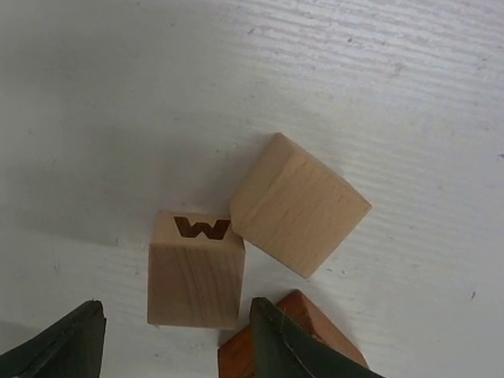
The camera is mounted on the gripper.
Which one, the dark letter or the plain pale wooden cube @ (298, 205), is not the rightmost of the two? The dark letter
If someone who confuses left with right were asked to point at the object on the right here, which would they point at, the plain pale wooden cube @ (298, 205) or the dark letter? The dark letter
